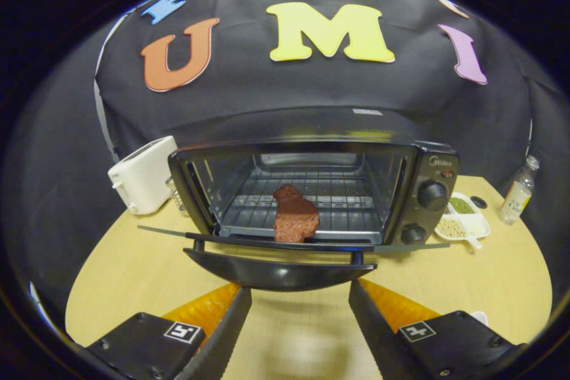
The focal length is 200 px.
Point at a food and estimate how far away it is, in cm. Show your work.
Location: (294, 216)
Endpoints: (276, 213), (318, 213)
Size in the image = 318 − 276 = 42 px
True size ≈ 5.8 cm
Depth = focal length × true size / size in the image = 200 × 5.8 / 42 = 27.6 cm
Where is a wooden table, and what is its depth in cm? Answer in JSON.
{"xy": [147, 276], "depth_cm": 24.9}
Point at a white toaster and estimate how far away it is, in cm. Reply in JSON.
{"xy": [144, 174], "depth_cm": 36.5}
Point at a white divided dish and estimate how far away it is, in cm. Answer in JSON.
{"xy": [466, 220], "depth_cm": 30.5}
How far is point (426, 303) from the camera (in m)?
0.202
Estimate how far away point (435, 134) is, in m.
0.490
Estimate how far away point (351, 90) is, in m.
0.444
